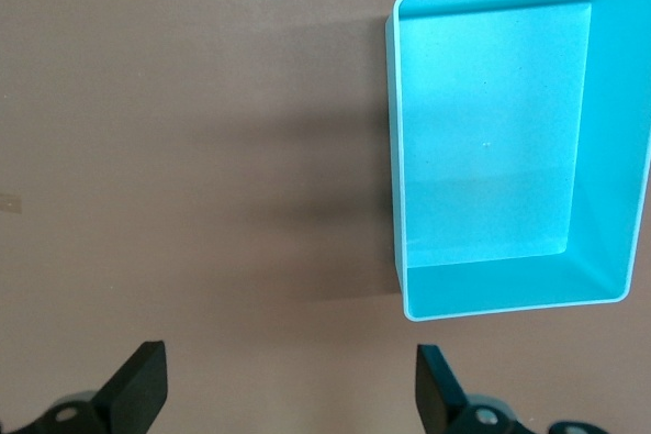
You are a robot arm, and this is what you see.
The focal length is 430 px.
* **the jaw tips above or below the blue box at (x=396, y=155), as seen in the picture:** below
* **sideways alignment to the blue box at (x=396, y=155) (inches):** 3.4 right
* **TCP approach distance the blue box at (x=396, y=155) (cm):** 27.0
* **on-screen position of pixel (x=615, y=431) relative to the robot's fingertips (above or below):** below
